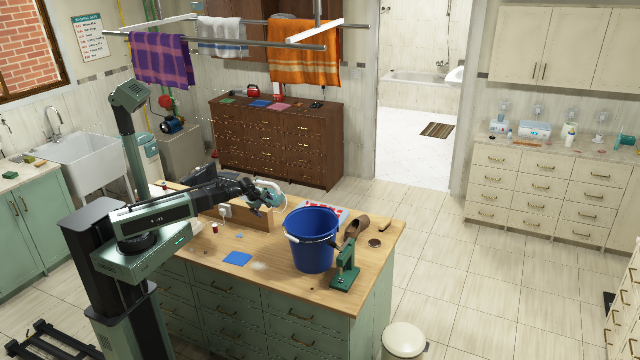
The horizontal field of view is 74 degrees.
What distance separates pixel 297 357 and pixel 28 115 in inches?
124.69

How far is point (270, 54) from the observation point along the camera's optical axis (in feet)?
7.334

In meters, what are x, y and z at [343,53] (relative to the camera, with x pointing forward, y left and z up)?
(4.284, -0.238, 1.281)

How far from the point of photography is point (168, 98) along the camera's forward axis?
4.763 metres

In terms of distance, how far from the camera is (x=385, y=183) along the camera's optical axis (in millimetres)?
4750

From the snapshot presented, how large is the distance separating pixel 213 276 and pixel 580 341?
2.426 metres

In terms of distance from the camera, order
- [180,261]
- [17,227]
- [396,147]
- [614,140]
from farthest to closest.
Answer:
[396,147] > [614,140] > [17,227] > [180,261]

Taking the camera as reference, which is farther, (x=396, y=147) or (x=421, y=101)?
(x=421, y=101)

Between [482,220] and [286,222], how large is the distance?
240.8cm

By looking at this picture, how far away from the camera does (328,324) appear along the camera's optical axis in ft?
6.862

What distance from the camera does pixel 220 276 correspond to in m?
2.315

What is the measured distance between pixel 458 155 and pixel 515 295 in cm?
151.7

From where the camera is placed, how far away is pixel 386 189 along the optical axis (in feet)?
15.202

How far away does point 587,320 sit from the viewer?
296.1 centimetres

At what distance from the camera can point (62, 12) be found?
378.5 cm

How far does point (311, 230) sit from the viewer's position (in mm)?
2307

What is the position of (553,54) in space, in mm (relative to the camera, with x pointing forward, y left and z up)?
(3318, -1831, 984)

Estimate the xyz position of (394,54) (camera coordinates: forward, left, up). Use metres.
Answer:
(7.200, -1.268, 2.136)

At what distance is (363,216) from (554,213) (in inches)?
78.75

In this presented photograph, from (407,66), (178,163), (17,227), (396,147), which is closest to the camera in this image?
(17,227)

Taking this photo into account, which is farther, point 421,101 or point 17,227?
point 421,101

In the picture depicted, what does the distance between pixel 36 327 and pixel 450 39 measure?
21.013 ft

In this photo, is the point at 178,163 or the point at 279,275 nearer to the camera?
the point at 279,275
